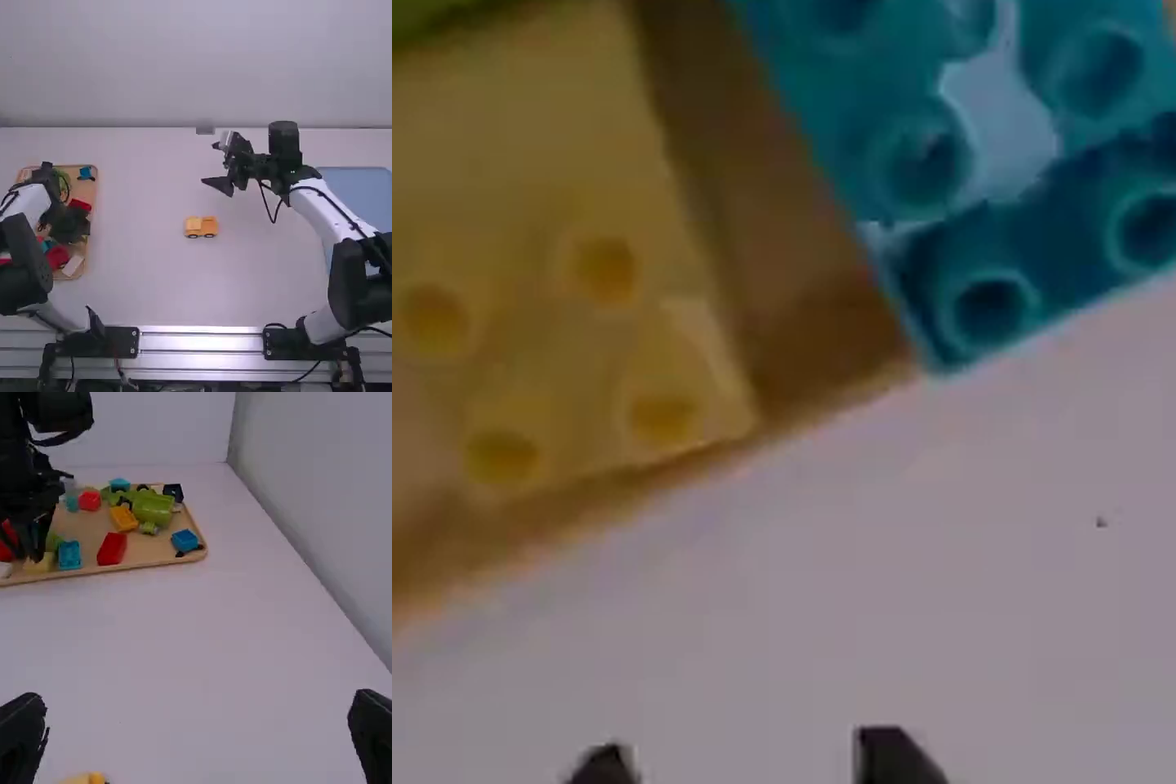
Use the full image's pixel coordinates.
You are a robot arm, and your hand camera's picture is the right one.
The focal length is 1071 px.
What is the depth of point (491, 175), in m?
0.09
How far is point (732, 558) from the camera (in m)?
0.15
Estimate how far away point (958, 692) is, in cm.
16.6
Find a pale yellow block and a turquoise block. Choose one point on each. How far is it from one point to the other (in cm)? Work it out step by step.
Pale yellow block: pixel (523, 261), depth ≈ 9.8 cm
Turquoise block: pixel (945, 39), depth ≈ 8.8 cm
Difference in the image plane ≈ 4.0 cm
Depth difference = 9.8 - 8.8 = 1.0 cm
Straight-line distance = √(difference in the image plane² + depth difference²) = √(4.0² + 1.0²) = 4.1 cm
